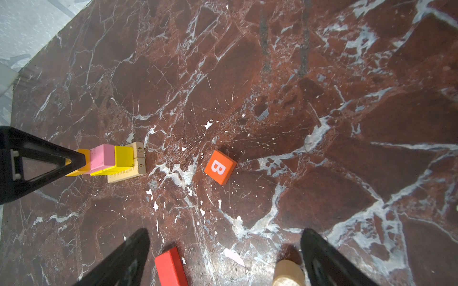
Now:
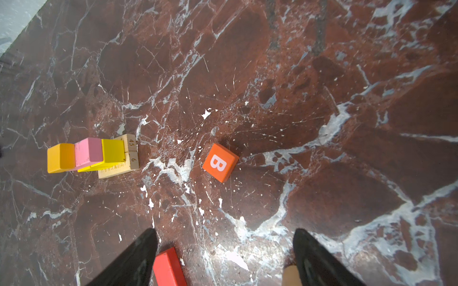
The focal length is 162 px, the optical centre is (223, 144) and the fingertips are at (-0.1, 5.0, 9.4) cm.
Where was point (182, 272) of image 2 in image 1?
[183, 270]
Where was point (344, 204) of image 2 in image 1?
[327, 203]
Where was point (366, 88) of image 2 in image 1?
[342, 104]
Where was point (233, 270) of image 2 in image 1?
[230, 267]
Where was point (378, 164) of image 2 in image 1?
[354, 168]
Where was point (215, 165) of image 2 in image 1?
[215, 169]
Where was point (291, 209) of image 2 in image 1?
[282, 208]
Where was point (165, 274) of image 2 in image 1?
[168, 273]
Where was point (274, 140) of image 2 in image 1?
[267, 147]
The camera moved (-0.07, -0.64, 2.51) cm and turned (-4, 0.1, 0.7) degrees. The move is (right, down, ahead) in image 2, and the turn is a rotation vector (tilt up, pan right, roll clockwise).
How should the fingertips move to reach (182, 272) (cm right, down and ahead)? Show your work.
In image 1: (183, 270)
Lens distortion: small
Without the rotation = (183, 270) rotated by (4, -0.1, -0.7) degrees = (186, 253)
Disparity in y = 253 − 272 = -19 px
Pixels from centre = 253 − 144 = 109 px
Depth = (focal length × move down − pixels from centre × move ahead) ÷ disparity = (162 × (-0.64) − 109 × 2.51) ÷ (-19) = (-103.68 − 273.59) ÷ (-19) = -377.27 ÷ (-19) = 19.9 cm
Right of the camera ≈ -5.0 cm
Down from the camera ≈ 14.8 cm
Offset = (right, down, depth) − fingertips = (-5.0, 14.8, 19.9) − (-0.1, 5.0, 9.4) = (-4.9, 9.8, 10.5) cm
Between the fingers? no
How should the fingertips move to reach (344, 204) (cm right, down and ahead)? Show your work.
In image 1: (327, 203)
Lens distortion: small
Without the rotation = (327, 203) rotated by (4, -0.1, -0.7) degrees = (325, 189)
Disparity in x = 325 − 344 = -19 px
Pixels from centre = 325 − 223 = 102 px
Depth = (focal length × move right − pixels from centre × move ahead) ÷ disparity = (162 × (-0.07) − 102 × 2.51) ÷ (-19) = (-11.34 − 256.02) ÷ (-19) = -267.36 ÷ (-19) = 14.1 cm
Right of the camera ≈ 10.7 cm
Down from the camera ≈ 4.9 cm
Offset = (right, down, depth) − fingertips = (10.7, 4.9, 14.1) − (-0.1, 5.0, 9.4) = (10.8, -0.1, 4.7) cm
Between the fingers? no
